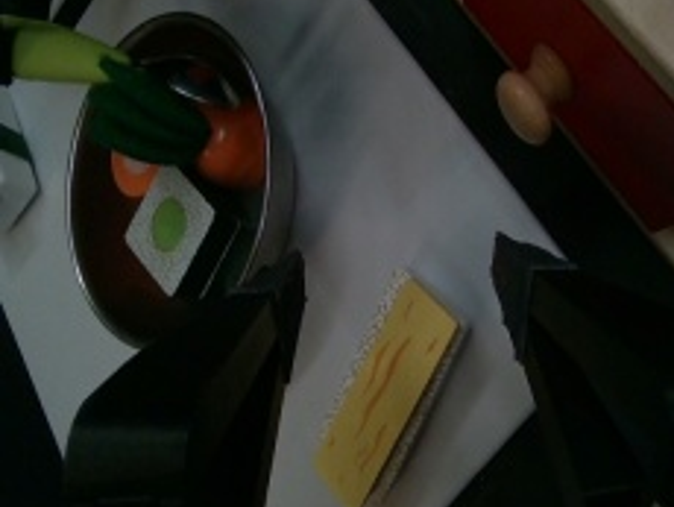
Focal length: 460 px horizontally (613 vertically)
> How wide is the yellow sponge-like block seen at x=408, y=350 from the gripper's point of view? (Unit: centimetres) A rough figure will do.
~3 centimetres.
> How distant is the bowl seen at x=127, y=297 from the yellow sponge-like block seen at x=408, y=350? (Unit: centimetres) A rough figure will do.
~14 centimetres.
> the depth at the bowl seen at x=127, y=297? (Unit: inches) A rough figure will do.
~9 inches.
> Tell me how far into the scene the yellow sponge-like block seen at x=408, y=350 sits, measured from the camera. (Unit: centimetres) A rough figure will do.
~18 centimetres.
